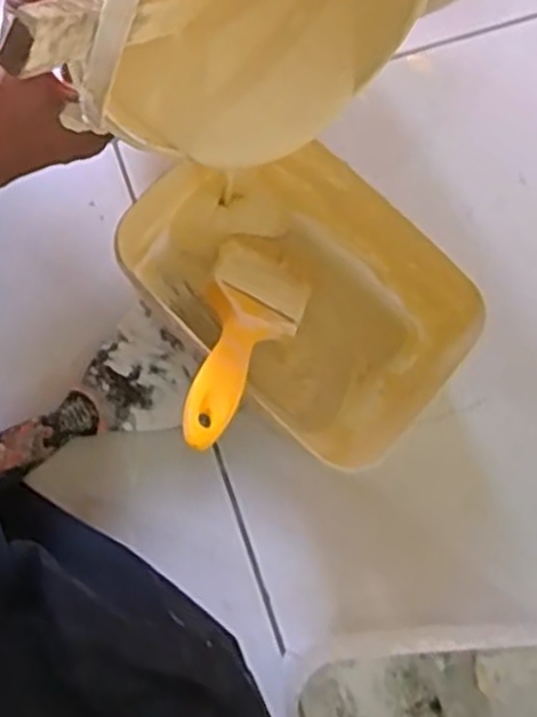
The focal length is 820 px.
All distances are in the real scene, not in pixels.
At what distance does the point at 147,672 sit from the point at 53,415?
6.84 inches

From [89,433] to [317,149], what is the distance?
22.5 centimetres

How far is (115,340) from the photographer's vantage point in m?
0.534

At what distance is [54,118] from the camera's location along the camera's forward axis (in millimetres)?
385

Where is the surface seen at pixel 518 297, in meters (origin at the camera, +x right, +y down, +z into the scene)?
(0.166, -0.045, 0.590)

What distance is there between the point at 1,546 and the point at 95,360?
0.457ft

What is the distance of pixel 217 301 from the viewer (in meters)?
0.481

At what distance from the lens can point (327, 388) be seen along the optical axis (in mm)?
555

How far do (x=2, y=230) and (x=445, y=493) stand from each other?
1.097 ft

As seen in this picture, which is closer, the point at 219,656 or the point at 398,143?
the point at 219,656

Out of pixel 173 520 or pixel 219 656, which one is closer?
pixel 219 656

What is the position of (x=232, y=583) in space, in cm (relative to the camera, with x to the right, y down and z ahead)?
(-2.6, 13.5, 53.5)

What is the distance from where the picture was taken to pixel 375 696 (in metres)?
0.536

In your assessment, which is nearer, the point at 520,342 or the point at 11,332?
the point at 11,332

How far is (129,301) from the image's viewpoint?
53.9 cm

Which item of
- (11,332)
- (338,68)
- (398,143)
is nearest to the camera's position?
(338,68)

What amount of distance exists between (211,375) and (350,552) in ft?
0.592

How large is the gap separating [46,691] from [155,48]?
12.32 inches

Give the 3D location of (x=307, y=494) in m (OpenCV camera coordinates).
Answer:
(0.022, 0.083, 0.549)

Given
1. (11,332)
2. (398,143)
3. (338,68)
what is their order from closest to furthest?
(338,68)
(11,332)
(398,143)

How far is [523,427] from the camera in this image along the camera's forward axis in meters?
0.579

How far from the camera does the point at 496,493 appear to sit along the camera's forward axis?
22.44 inches

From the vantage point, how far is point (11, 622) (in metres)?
0.412
